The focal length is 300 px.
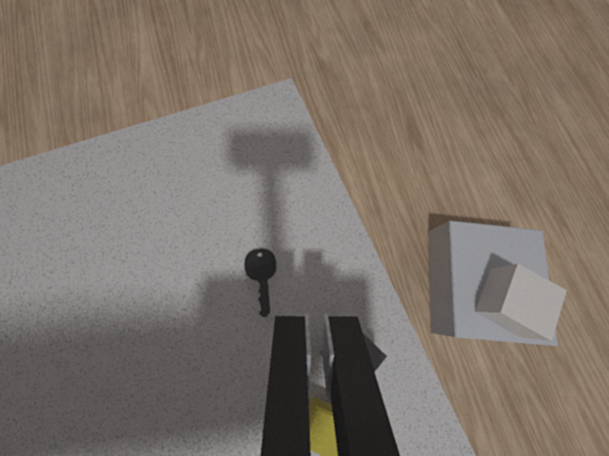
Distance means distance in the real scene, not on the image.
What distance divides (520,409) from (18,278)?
37.5cm

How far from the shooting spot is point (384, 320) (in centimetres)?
22.4

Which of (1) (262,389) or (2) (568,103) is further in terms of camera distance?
(2) (568,103)

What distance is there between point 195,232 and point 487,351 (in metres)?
0.241

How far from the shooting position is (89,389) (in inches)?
7.80

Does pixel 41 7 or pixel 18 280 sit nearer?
pixel 18 280

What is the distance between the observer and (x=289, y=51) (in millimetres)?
284

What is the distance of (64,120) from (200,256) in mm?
168

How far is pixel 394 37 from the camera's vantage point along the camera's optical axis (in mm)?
297

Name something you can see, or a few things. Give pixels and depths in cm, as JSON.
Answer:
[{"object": "block", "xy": [322, 427], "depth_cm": 18.1}, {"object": "key", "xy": [261, 275], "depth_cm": 22.3}, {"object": "box", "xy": [469, 272], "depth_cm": 20.4}]

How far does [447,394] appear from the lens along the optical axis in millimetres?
214

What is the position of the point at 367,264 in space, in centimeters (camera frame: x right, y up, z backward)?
(5.0, -2.9, -23.4)

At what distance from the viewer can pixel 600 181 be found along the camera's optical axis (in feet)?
0.886

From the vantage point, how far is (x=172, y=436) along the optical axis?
0.195 meters

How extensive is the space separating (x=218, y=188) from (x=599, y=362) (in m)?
0.327

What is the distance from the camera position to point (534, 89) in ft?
0.959

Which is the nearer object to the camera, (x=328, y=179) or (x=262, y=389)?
(x=262, y=389)

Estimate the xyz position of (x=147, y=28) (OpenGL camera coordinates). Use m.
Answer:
(-0.147, 0.188, -0.279)
